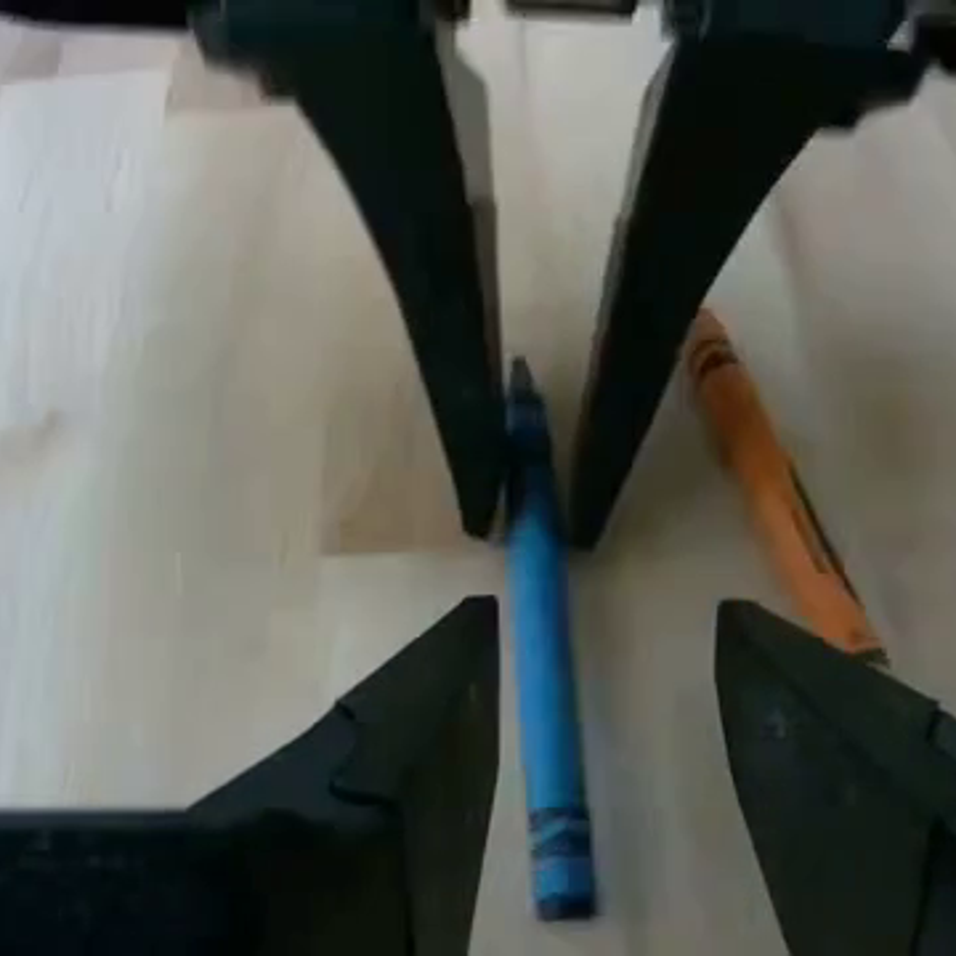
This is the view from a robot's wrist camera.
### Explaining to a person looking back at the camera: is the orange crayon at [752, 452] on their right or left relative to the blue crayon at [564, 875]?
Left

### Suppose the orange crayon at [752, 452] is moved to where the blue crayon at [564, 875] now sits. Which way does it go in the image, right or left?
Left

